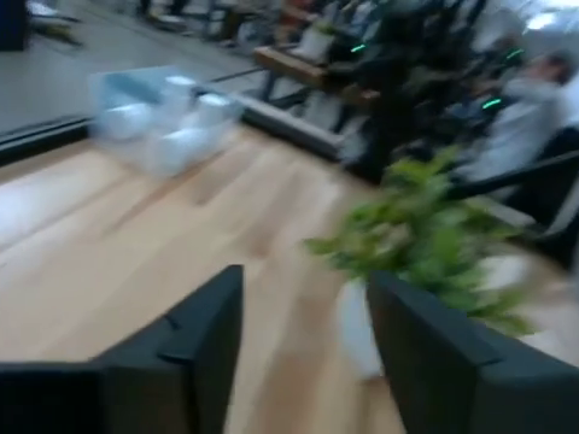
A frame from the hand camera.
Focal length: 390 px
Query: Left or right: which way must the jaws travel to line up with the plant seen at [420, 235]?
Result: Right.
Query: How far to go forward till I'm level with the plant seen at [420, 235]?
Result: About 15.8 cm.
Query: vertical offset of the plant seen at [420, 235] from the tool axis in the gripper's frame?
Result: Down by 4.8 cm.
